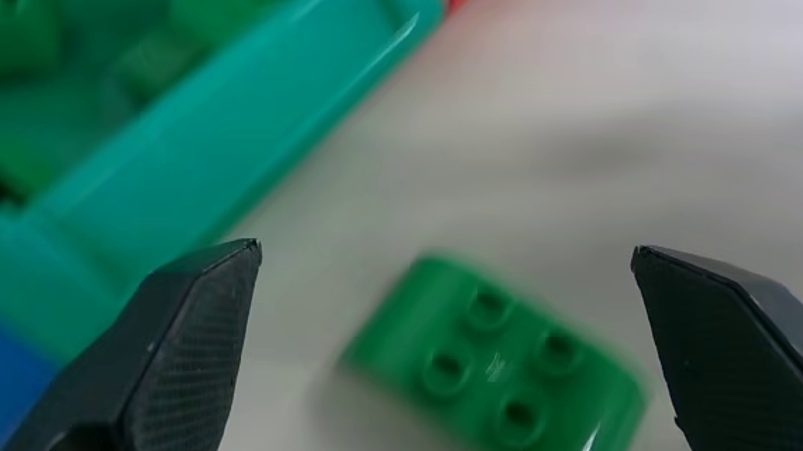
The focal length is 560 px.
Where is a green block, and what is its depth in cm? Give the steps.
Location: (503, 379)
Edges: (464, 441), (554, 319)
Size in the image = sqrt((554 - 464)^2 + (441 - 319)^2) = 152 px
Real size ≈ 3.6 cm
Depth = focal length * real size / size in the image = 560 * 3.6 / 152 = 13.3 cm
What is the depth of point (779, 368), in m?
0.065
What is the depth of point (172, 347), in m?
0.065
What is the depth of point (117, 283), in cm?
11.6
